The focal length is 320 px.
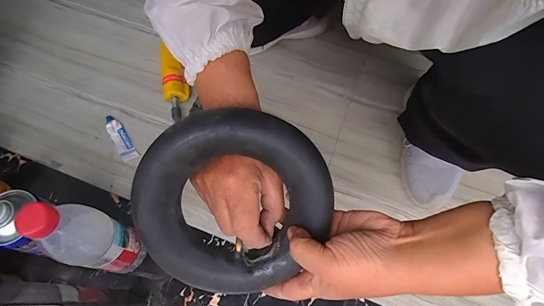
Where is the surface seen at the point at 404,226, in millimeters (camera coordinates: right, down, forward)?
(108, 60, 261)

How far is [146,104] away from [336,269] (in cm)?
49.5

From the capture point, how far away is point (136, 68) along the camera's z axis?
0.652m

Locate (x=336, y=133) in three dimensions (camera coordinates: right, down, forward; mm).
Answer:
(119, -36, 589)

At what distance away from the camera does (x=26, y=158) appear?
559mm

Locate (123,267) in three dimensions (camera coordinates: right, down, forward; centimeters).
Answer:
(-20.4, 15.7, 43.9)

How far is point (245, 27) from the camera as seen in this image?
1.083ft

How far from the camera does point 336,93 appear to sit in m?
0.626

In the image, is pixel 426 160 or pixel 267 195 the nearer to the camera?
pixel 267 195

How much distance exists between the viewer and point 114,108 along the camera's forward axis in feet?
1.961

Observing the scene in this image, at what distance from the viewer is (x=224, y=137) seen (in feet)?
0.822

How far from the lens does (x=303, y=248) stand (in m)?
0.254

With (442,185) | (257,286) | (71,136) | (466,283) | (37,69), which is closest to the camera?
(466,283)

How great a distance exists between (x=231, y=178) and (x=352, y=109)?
0.413 m

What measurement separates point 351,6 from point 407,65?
0.487 m

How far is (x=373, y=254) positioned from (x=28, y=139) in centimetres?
62.7

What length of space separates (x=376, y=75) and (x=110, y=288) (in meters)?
0.605

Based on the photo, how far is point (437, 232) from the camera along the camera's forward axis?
24.4 centimetres

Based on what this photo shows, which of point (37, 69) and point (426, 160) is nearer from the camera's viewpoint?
point (426, 160)

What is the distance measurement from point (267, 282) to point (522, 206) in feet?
0.666

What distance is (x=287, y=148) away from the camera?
10.06 inches

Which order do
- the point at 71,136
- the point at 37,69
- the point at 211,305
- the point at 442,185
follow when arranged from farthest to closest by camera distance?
the point at 37,69
the point at 71,136
the point at 442,185
the point at 211,305

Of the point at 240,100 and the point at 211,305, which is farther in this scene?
the point at 211,305
